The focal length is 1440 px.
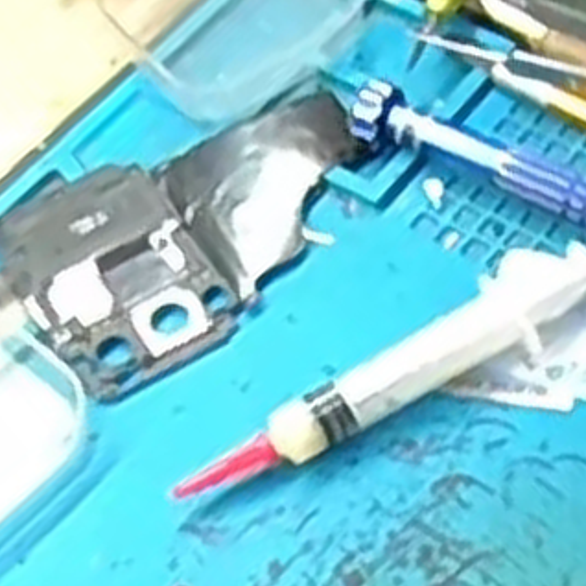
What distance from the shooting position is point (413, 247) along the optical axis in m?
0.38

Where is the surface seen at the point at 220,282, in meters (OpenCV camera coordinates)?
(-0.018, -0.003, 0.373)

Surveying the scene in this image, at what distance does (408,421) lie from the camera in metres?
0.34

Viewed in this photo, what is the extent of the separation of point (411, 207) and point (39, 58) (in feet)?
0.42

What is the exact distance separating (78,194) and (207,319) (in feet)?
0.18

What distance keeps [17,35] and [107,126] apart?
5.7cm

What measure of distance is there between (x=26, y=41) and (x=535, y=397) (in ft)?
0.65

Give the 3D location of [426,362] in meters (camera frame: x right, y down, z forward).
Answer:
(0.032, 0.016, 0.341)

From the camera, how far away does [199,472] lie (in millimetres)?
333

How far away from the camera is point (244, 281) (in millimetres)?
373

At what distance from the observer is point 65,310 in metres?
0.37

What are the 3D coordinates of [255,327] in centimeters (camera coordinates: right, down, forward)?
(-0.9, 0.9, 36.6)

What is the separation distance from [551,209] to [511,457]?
7.1 centimetres

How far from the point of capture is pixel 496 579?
1.036 ft

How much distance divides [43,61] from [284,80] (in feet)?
0.25

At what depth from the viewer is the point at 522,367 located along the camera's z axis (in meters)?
0.35

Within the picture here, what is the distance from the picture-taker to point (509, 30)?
16.27 inches

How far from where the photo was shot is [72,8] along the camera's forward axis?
0.45 meters
